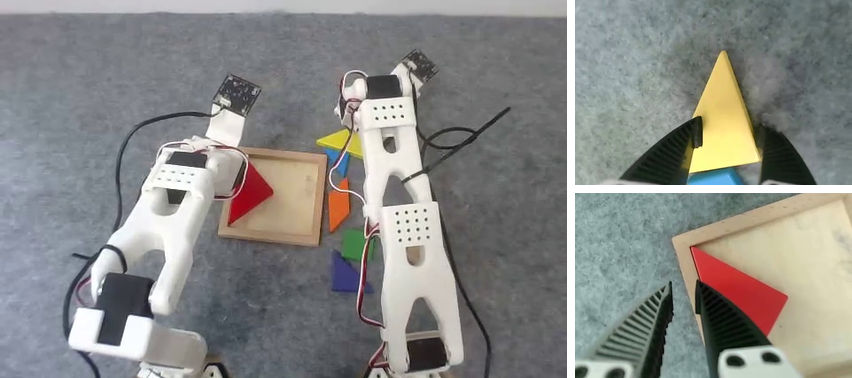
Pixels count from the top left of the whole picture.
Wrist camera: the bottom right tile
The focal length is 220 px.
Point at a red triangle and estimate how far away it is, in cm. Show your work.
Position in the image: (740, 290)
Opposite edges: (698, 274), (777, 316)
Size in pixels = √((777 - 698)² + (316 - 274)²) = 89 px
Actual size ≈ 5.5 cm
Depth = focal length × actual size / size in pixels = 220 × 5.5 / 89 = 13.6 cm
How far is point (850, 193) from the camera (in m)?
0.134
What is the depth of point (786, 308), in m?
0.143
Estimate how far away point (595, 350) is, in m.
0.079
